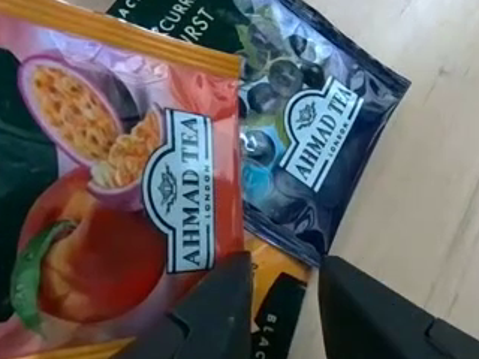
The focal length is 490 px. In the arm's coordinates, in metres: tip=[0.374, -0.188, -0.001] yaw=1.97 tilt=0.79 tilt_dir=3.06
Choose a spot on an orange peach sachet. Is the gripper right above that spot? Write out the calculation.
Orange peach sachet: pixel (21, 192)
Spot straight below the gripper: (292, 280)
Error right in the picture ~ -0.057 m
Error up in the picture ~ 0.008 m
Picture right, in the arm's axes = (cos(yaw), sin(yaw)) = (cos(1.97), sin(1.97)) = (-0.389, 0.921)
Picture up, in the arm's axes = (-sin(yaw), cos(yaw)) = (-0.921, -0.389)
Move = error right * picture right + error up * picture up = -0.057 * (-0.389, 0.921) + 0.008 * (-0.921, -0.389) = (0.015, -0.056) m
New position = tip + move = (0.374, -0.188) + (0.015, -0.056) = (0.389, -0.244) m
Distance to move = sqrt(0.015**2 + (-0.056)**2) = 0.058 m
Lined up (within 0.02 m)? 0.058 >= 0.02, so no
